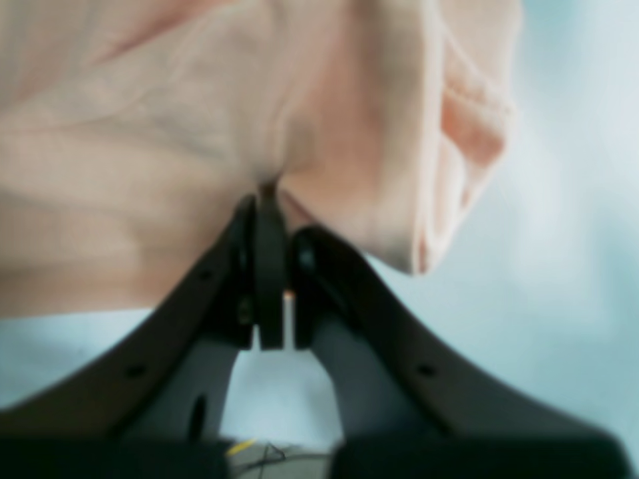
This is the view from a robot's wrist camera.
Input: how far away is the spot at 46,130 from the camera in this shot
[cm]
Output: 13.3 cm
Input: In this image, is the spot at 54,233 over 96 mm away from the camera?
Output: Yes
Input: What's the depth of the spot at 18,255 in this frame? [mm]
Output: 146 mm
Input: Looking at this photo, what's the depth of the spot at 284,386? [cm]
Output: 13.6 cm
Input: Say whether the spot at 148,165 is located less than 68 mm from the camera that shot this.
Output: No
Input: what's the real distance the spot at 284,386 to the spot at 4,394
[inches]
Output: 6.5 in
